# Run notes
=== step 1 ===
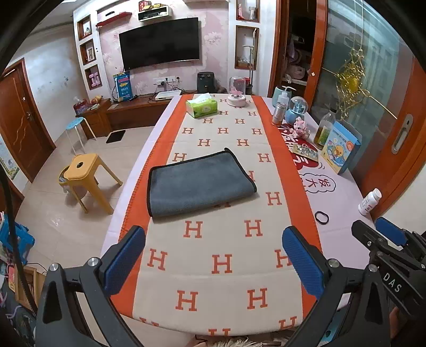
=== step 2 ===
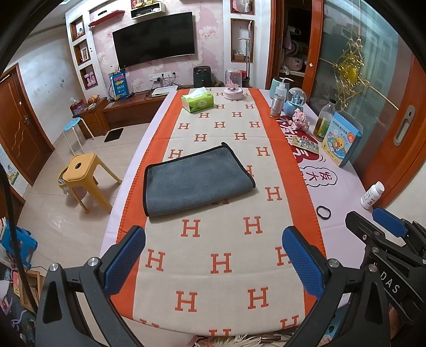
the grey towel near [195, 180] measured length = 29.7 centimetres
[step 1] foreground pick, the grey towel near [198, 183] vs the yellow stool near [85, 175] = The grey towel
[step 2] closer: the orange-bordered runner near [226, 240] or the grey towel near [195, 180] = The orange-bordered runner
